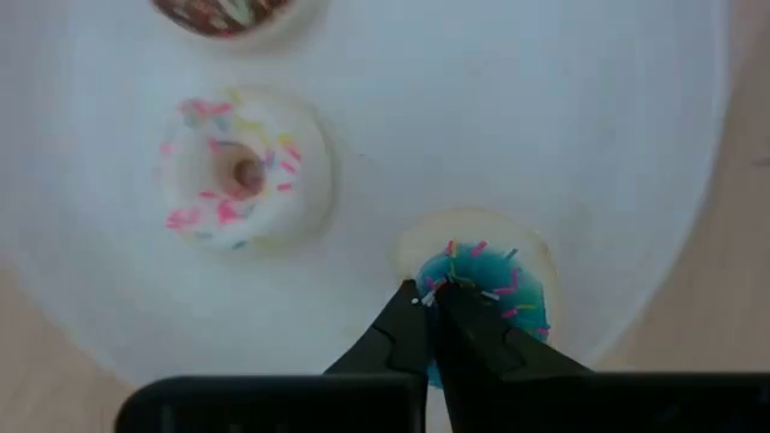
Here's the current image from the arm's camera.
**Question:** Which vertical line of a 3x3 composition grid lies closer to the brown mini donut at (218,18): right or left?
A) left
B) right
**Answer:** A

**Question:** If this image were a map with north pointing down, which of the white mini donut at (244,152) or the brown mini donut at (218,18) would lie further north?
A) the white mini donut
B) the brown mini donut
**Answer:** A

